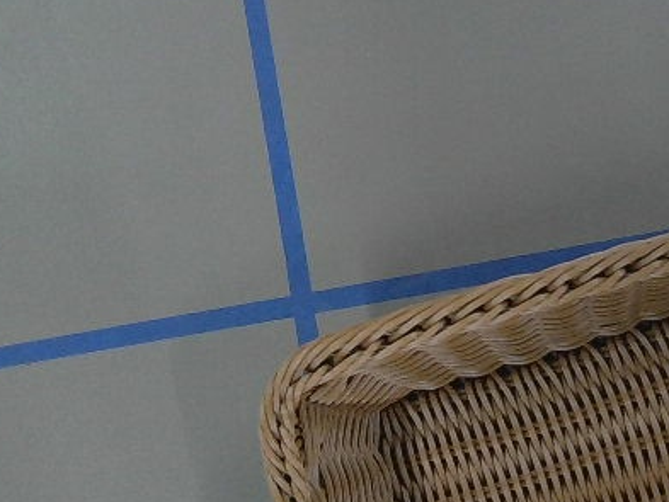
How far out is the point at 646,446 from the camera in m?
0.319

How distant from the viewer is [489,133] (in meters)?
0.362

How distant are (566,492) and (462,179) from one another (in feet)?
0.477

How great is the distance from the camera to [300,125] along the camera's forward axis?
0.378 meters

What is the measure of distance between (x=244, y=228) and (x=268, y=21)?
0.101 meters

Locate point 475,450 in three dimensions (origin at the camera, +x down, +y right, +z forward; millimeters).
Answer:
(85, 60, 333)

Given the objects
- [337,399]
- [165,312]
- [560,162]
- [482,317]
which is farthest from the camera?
[165,312]

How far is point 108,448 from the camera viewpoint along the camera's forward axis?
37.8 cm

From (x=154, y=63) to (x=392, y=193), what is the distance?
0.435 ft

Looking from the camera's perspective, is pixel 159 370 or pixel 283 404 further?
pixel 159 370

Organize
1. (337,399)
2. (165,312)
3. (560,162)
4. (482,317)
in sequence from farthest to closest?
(165,312), (560,162), (337,399), (482,317)

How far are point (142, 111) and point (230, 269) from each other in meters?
0.089

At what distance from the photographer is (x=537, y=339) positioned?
0.316 metres

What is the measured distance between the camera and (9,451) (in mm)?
386

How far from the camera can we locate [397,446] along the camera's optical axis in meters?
0.340

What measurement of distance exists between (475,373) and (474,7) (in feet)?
0.561

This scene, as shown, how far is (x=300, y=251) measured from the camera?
1.221 ft

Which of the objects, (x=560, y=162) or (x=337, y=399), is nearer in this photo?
(x=337, y=399)

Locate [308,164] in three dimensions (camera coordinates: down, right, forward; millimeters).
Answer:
(-41, -12, 375)

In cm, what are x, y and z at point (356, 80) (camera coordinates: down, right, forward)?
(-8.1, 1.1, 37.5)

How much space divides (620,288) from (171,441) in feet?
0.705

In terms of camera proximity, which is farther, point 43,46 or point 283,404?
point 43,46

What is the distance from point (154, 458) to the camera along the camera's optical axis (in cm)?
37.4
